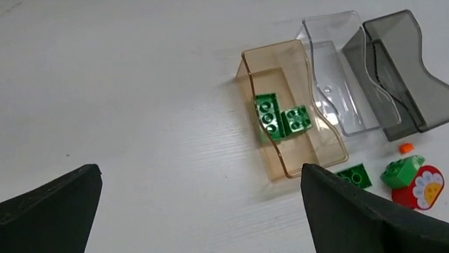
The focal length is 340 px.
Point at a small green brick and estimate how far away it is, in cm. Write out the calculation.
Pixel: (400, 172)
Edge pixels: (390, 187), (412, 156)
Size in the image = sqrt((412 - 390)^2 + (187 - 156)^2) = 38 px
Real size: about 4.9 cm
Distance = focal length * real size / size in the image = 340 * 4.9 / 38 = 43.8 cm
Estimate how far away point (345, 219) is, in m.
0.101
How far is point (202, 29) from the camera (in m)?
0.480
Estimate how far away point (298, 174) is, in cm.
43.8
